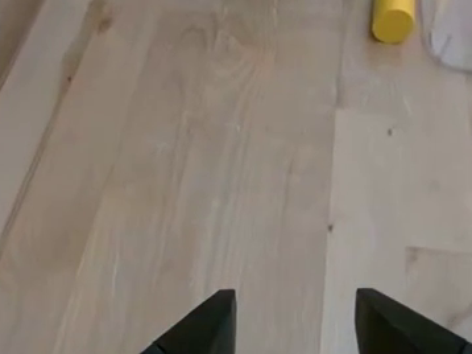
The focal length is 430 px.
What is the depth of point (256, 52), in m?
0.319
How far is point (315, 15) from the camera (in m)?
0.337
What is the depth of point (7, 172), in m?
0.269
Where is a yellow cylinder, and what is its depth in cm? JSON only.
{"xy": [393, 28], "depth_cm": 31.3}
